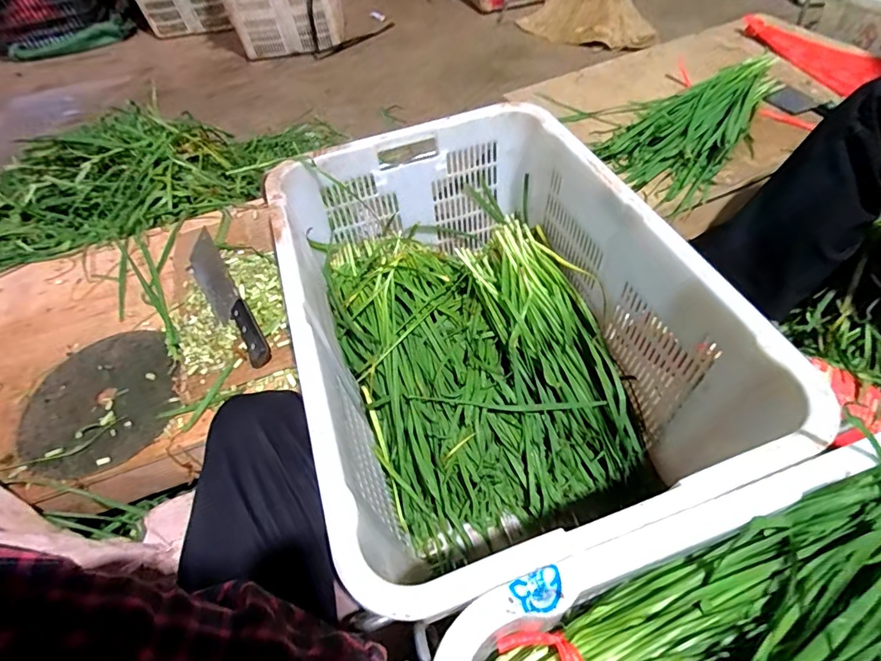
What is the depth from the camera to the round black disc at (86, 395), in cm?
60.1
